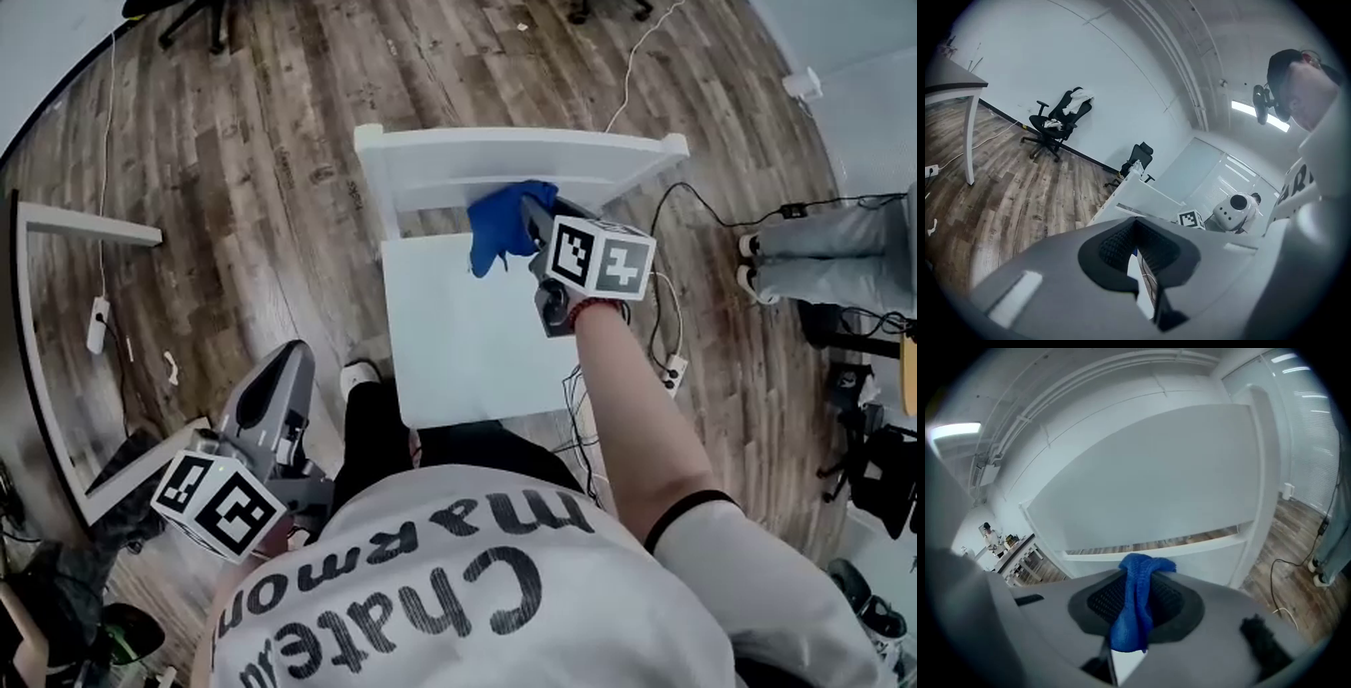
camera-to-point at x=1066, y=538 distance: 0.13 meters
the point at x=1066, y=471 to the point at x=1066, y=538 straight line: 0.10 meters
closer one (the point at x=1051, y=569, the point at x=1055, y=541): the point at x=1055, y=541
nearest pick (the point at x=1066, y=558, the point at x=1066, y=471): the point at x=1066, y=471
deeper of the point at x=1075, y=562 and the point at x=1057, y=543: the point at x=1075, y=562
